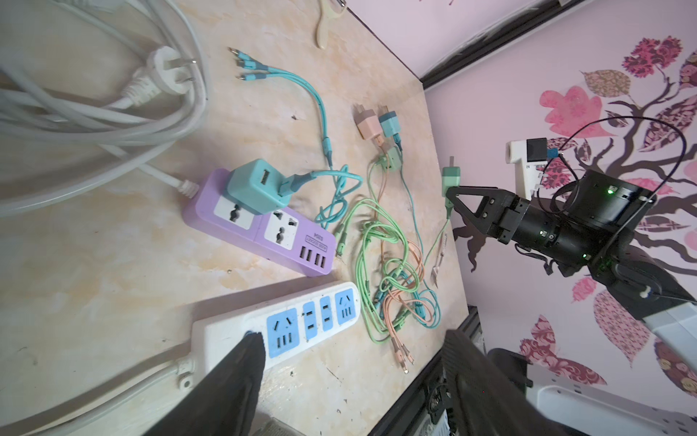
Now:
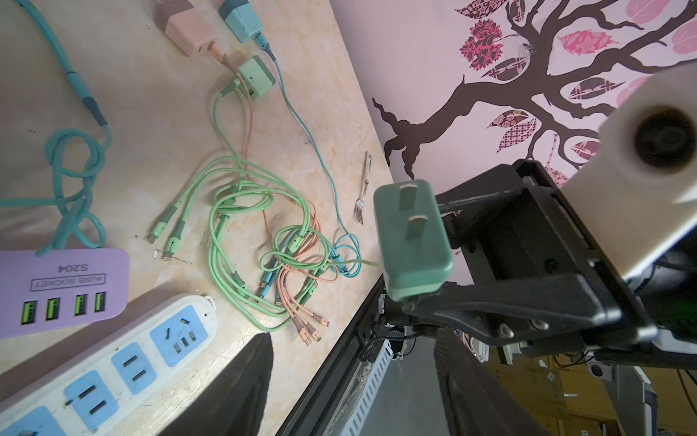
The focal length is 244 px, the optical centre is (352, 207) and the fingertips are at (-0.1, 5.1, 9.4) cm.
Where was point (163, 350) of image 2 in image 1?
[337, 310]
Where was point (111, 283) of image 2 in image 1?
[328, 253]
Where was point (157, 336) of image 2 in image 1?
[337, 299]
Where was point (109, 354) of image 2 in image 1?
[319, 296]
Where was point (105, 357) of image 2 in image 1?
[318, 297]
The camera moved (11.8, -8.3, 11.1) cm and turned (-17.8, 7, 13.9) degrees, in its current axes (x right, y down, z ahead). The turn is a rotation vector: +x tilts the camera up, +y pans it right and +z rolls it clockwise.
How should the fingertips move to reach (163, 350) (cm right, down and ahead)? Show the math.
In image 1: (337, 310)
Lens distortion: small
With the camera's turn undone = (337, 310) rotated by (17.8, -7, -13.9) degrees = (324, 234)
Shift in x = 324 - 163 = 161 px
Pixels from centre = 324 - 352 = -28 px
Depth = (focal length * move right - pixels from centre * move ahead) / shift = (244 * 11.8 - (-28) * 11.1) / 161 = (2879.2 - (-310.8)) / 161 = 3190 / 161 = 19.8 cm
Right of the camera ≈ -15.4 cm
Down from the camera ≈ 10.9 cm
From the fingertips = (right, down, depth) - fingertips = (-15.4, 10.9, 19.8) - (-0.1, 5.1, 9.4) = (-15.3, 5.8, 10.4) cm
Would the fingertips close on that exact spot? no
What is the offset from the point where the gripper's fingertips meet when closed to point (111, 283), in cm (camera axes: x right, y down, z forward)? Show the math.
In image 1: (328, 253)
Lens distortion: small
With the camera's turn undone = (328, 253) rotated by (17.8, -7, -13.9) degrees = (301, 185)
Shift in x = 301 - 111 = 190 px
Pixels from centre = 301 - 352 = -51 px
Depth = (focal length * move right - pixels from centre * move ahead) / shift = (244 * 11.8 - (-51) * 11.1) / 190 = (2879.2 - (-566.1)) / 190 = 3445.3 / 190 = 18.1 cm
Right of the camera ≈ -17.9 cm
Down from the camera ≈ 5.3 cm
From the fingertips = (right, down, depth) - fingertips = (-17.9, 5.3, 18.1) - (-0.1, 5.1, 9.4) = (-17.8, 0.2, 8.7) cm
Would the fingertips close on that exact spot? no
